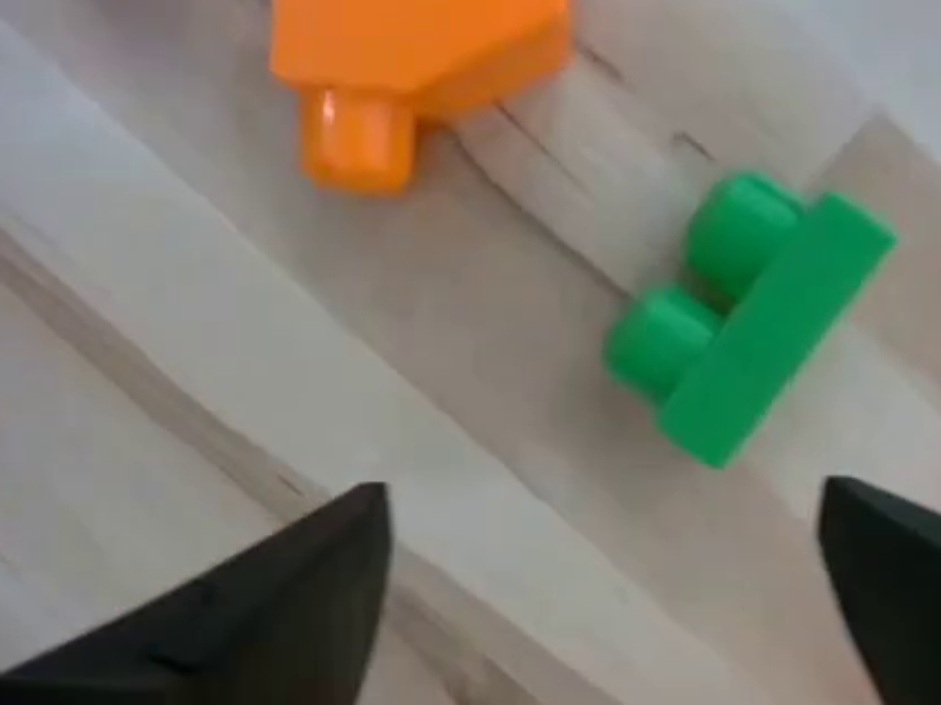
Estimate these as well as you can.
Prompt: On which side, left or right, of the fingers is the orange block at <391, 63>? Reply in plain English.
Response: To line up with the orange block at <391, 63>, the gripper must shift left.

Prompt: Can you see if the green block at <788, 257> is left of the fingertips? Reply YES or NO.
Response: NO.

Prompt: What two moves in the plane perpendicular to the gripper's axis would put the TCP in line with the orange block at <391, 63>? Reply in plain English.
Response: The sideways and vertical offset from the gripper's axis to the orange block at <391, 63> is 1.8 inches left and 2.7 inches up.

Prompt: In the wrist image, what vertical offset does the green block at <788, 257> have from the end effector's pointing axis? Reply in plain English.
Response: Looking through the wrist camera, the vertical separation between the gripper's forward line and the green block at <788, 257> is 1.1 inches up.

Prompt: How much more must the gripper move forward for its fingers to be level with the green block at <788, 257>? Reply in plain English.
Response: Along where the gripper points, the separation between its tips and the green block at <788, 257> is 2.5 inches.

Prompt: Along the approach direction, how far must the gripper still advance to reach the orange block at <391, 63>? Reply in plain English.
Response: The remaining forward travel before the fingers are even with the orange block at <391, 63> is 2.9 inches.

